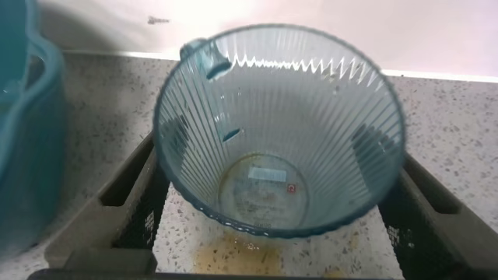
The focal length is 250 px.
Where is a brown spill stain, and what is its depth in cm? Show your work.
Pixel: (230, 256)
Edges: (196, 252), (280, 255)
Span in the image = √((280 - 196)² + (255 - 252)²) = 84 px
True span ≈ 5.4 cm
Depth = focal length × true span / span in the image = 250 × 5.4 / 84 = 16.1 cm
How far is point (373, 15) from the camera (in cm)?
19.1
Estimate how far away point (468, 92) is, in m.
0.22
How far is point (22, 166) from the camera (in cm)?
11.8
